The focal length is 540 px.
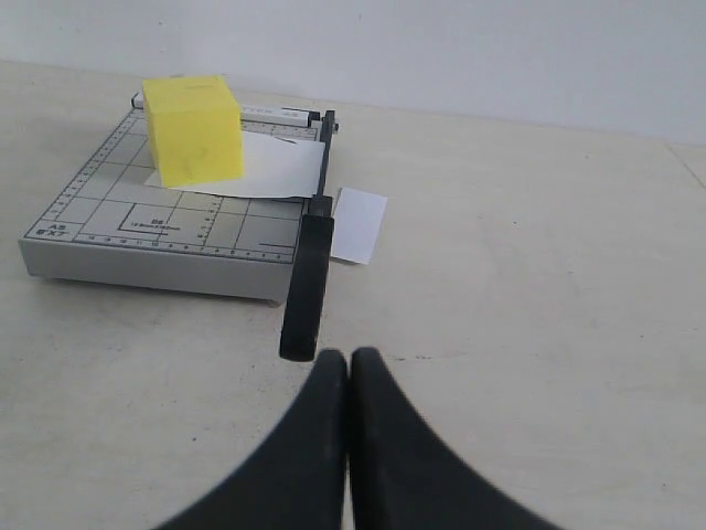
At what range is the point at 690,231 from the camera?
1.671 ft

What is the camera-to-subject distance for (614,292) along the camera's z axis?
426 mm

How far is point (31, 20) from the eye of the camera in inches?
24.30

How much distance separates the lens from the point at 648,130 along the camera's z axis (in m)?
0.66

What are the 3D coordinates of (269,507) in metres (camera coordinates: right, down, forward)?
(-0.009, 0.030, 0.063)

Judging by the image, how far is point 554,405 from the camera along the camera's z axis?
33.2 centimetres

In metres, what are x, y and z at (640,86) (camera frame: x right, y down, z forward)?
(0.328, -0.175, 0.624)

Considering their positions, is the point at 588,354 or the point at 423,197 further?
the point at 423,197

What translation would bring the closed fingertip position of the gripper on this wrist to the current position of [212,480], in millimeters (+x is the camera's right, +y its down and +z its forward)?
(-68, 87, 151)

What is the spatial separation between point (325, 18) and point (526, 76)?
236mm

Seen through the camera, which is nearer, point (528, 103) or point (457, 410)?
point (457, 410)

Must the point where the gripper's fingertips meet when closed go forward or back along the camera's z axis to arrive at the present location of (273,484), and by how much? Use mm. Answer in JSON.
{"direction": "back", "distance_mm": 52}

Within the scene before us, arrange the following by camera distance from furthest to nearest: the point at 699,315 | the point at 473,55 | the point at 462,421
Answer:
1. the point at 473,55
2. the point at 699,315
3. the point at 462,421

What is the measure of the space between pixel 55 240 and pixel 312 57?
1.243ft

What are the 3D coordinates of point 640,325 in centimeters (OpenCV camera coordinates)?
(21.0, 6.1, 39.9)

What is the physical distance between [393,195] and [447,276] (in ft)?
0.38

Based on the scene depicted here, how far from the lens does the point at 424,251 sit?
17.35 inches

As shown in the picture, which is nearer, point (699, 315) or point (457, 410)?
point (457, 410)

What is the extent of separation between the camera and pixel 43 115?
1.802 feet

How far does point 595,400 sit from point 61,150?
48.1cm

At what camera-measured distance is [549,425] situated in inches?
12.60

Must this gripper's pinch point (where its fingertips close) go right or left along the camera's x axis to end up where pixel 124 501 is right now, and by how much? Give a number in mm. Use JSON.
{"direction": "left", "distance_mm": 107}

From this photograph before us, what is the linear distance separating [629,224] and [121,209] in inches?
17.13

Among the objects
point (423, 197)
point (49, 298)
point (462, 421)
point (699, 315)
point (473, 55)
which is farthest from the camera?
point (473, 55)

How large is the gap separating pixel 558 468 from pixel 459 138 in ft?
1.30

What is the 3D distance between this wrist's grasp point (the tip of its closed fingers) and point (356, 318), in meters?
0.25

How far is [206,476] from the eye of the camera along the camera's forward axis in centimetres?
27.3
